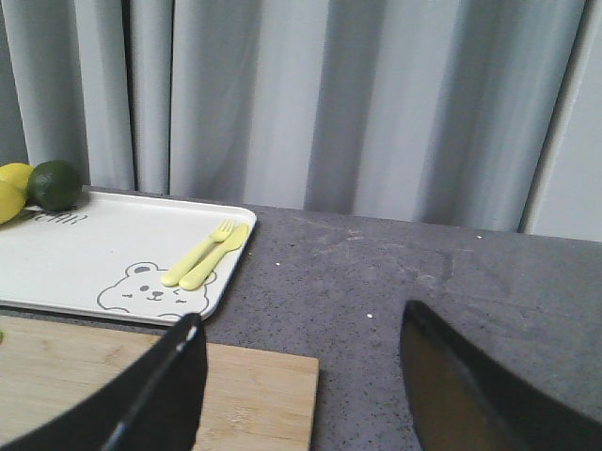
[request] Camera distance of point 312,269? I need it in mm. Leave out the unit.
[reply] 570
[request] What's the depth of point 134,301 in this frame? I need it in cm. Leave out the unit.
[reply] 48.2
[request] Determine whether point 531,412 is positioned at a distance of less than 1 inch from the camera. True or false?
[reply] false
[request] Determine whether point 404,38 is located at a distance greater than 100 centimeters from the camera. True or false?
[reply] false
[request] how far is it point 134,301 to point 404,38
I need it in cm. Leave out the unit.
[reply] 48.3
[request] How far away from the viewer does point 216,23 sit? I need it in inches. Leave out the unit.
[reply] 25.6
